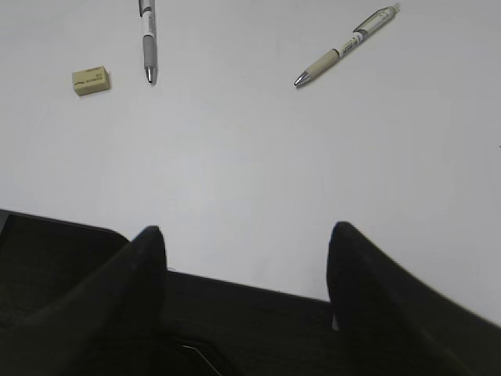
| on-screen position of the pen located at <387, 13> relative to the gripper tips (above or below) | Above |
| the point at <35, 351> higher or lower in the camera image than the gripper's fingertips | Lower |
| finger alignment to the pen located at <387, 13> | Right 14.9 cm, up 5.8 cm |
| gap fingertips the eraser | 32.2 cm |
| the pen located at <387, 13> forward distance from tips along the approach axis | 32.6 cm |
